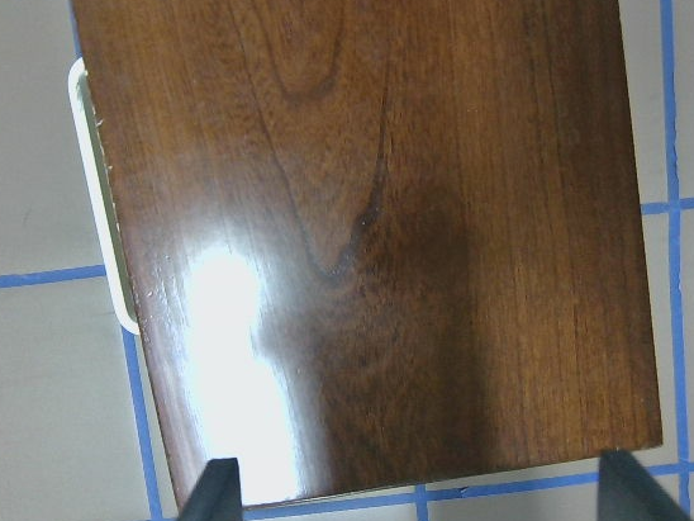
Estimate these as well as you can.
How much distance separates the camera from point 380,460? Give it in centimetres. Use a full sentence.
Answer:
Point 380,460 appears at a camera distance of 30.2 cm.
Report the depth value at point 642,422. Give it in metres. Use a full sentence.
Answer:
Point 642,422 is at a depth of 0.297 m.
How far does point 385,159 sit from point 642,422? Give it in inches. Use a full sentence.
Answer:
The Euclidean distance from point 642,422 to point 385,159 measures 7.4 in.
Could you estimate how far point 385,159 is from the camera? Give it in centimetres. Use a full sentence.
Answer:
From where the picture was taken, point 385,159 is about 28.6 cm away.
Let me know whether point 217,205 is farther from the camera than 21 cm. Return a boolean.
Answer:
True
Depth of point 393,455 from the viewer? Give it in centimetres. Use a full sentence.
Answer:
Looking through the camera, point 393,455 is about 30.2 cm away.
